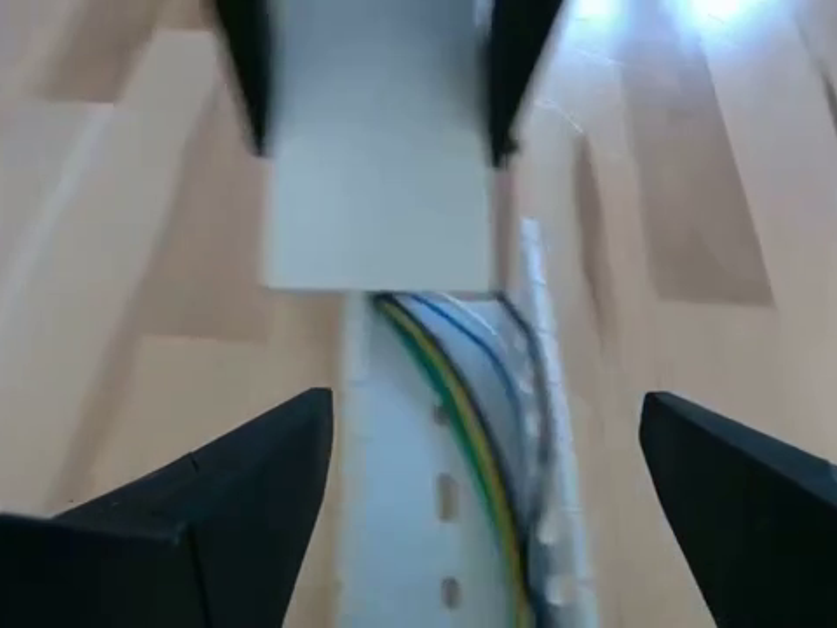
You're trying to reach the rail @ 400,506. Move left or right? Format: JSON
Answer: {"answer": "left"}
Determine if the end effector, advanced 10 cm along its pointing direction, would still be short of the rail @ 400,506. Format: JSON
Answer: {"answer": false}
Up or down, in the image from the gripper's camera, to point the fingers at the rail @ 400,506? Format: JSON
Answer: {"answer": "down"}
